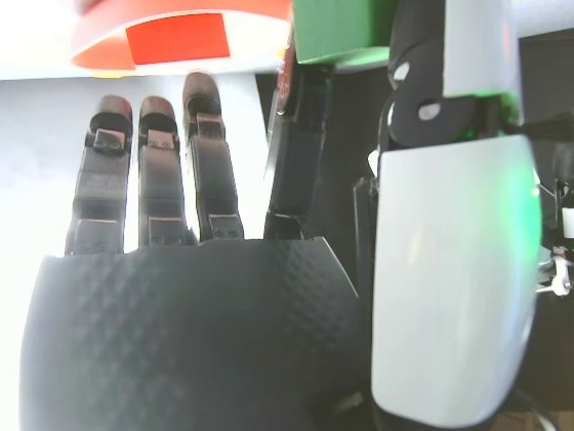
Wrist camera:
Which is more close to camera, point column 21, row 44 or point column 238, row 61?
point column 21, row 44
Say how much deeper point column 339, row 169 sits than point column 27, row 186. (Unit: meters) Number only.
0.415
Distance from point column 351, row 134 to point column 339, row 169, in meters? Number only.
0.083
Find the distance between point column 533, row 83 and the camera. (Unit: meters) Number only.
0.603
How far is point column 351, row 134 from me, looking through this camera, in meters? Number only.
0.755
